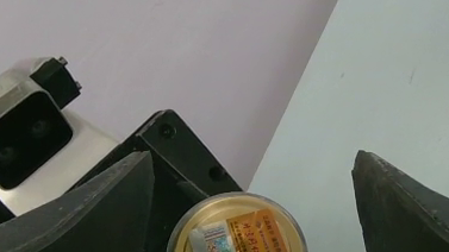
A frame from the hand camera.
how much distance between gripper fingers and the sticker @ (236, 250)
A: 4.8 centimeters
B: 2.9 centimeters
B: 2.9 centimeters
